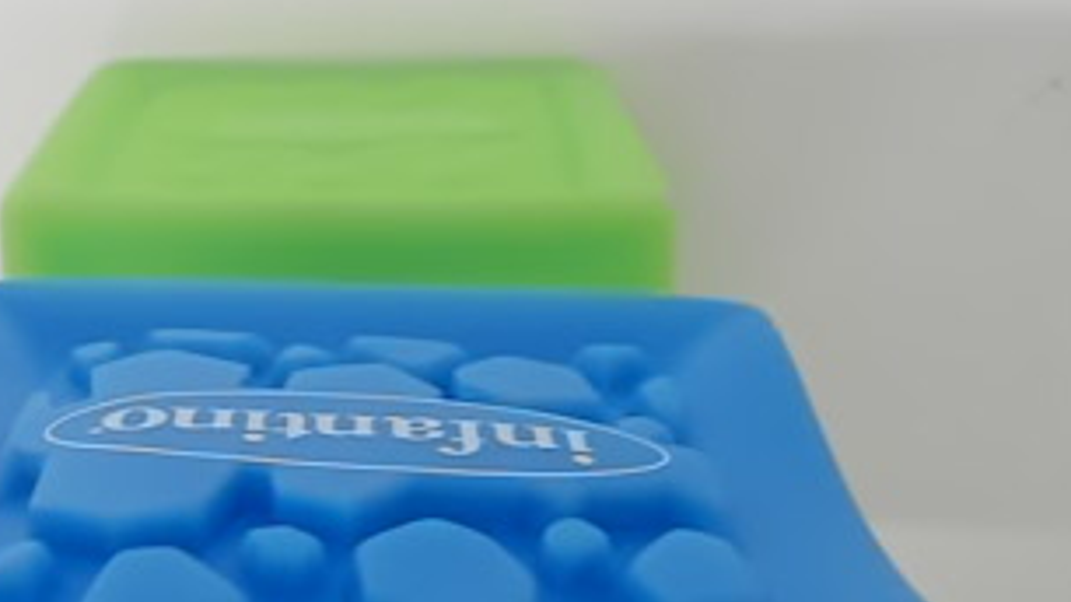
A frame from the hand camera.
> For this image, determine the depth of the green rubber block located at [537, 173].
Around 152 mm
